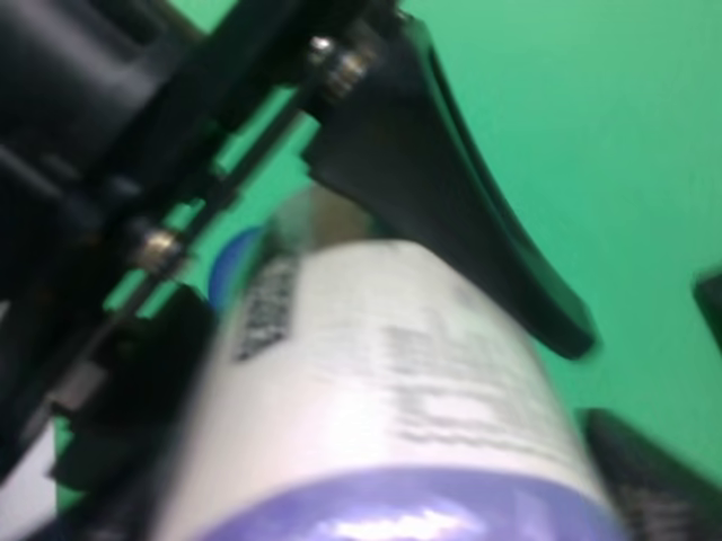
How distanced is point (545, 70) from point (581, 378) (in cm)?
18.1

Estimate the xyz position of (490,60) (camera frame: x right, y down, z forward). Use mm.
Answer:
(73, -122, 399)

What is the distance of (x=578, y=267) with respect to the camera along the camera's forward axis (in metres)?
0.41

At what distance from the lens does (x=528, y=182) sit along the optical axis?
1.336ft

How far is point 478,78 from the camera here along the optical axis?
40.1 centimetres

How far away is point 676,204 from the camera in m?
0.40

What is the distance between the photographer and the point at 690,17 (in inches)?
15.23

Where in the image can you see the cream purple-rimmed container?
(396, 372)

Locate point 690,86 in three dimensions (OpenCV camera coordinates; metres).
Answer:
(0.184, -0.104, 0.391)

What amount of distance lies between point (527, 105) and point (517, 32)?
41 mm

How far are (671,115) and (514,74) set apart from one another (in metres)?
0.09

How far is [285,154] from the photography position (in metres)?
0.42

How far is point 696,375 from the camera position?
0.41 metres

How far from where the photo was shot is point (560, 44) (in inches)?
15.44

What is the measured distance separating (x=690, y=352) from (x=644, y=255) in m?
0.06
